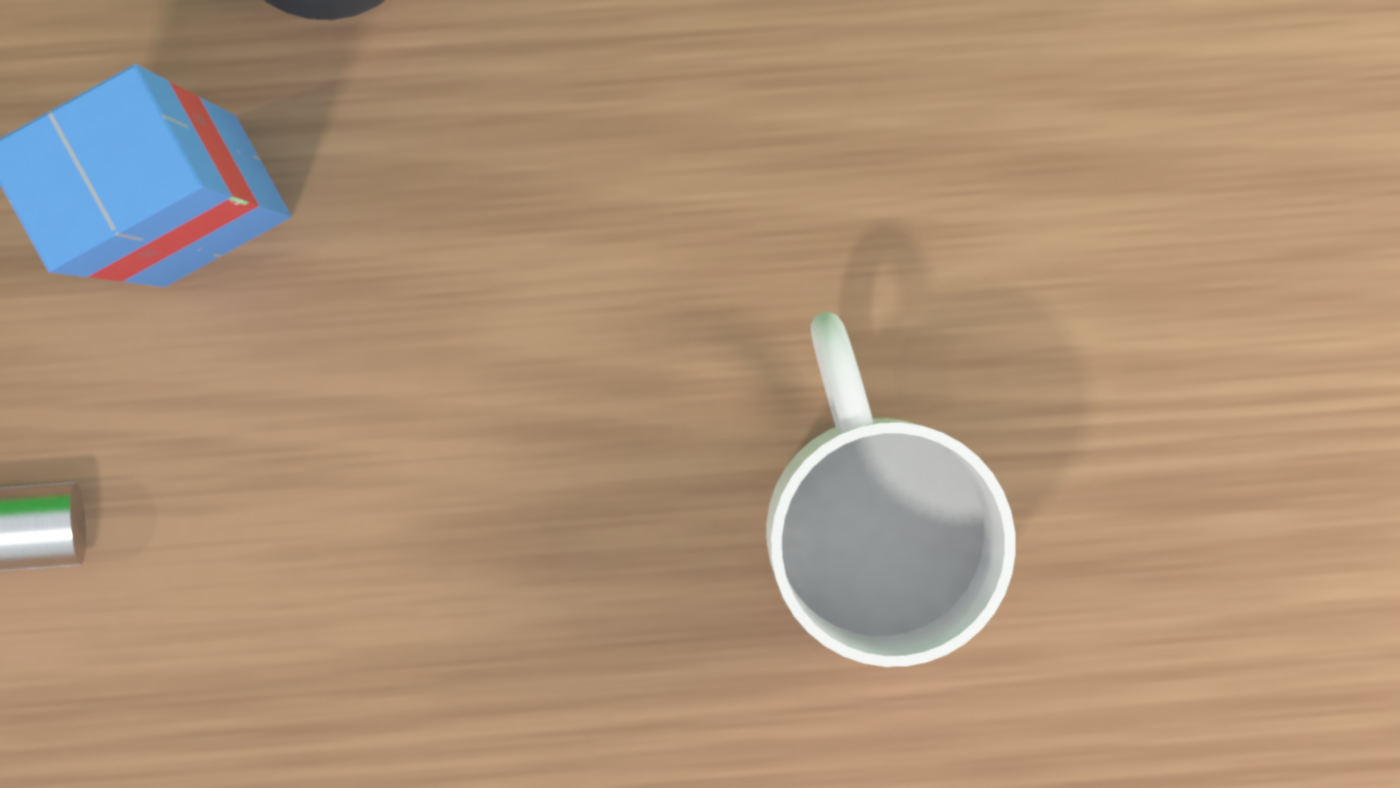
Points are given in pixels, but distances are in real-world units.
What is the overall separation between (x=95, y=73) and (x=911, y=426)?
29.6 cm

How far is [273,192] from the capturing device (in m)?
1.106

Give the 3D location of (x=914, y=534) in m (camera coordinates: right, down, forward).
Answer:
(0.070, 0.046, 1.120)

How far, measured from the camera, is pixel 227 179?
3.253ft

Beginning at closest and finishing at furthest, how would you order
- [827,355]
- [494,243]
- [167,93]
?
[167,93] → [827,355] → [494,243]

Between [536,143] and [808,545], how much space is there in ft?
0.519

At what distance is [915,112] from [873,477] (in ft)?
0.393

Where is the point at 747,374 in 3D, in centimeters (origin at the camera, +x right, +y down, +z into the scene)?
(1.5, -0.6, 112.4)

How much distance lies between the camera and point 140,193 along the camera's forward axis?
36.28 inches

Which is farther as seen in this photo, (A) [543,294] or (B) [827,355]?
(A) [543,294]

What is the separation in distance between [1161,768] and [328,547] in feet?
0.923

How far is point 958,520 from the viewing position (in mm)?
1120

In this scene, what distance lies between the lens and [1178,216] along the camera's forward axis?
1123 millimetres

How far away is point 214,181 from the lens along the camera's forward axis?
956 mm

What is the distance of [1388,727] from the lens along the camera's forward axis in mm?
1125

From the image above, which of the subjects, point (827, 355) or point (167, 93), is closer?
point (167, 93)

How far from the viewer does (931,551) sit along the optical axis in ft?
3.676

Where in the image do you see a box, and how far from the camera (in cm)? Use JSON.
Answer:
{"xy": [137, 182], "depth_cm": 92.1}
